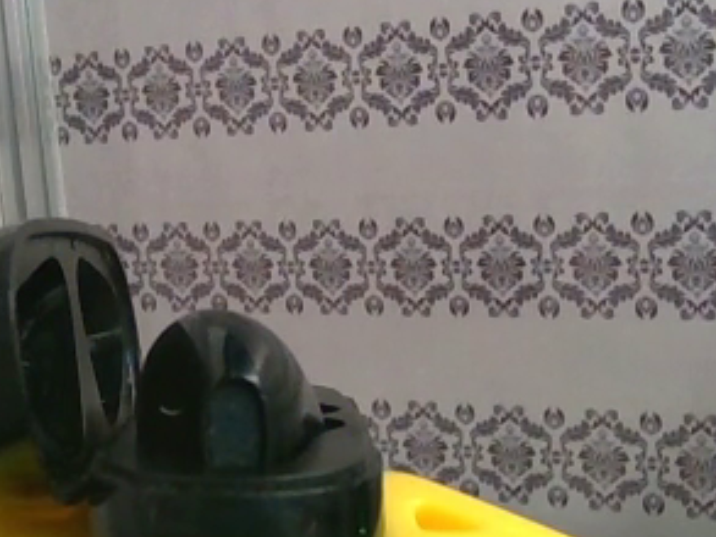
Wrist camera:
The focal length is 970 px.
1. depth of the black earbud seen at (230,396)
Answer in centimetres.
7.3
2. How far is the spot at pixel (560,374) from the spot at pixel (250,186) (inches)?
9.8
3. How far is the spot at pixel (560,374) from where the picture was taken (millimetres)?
670
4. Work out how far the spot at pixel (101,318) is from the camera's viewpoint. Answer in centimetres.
8.6
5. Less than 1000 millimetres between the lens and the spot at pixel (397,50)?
Yep
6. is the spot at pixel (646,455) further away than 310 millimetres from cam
Yep
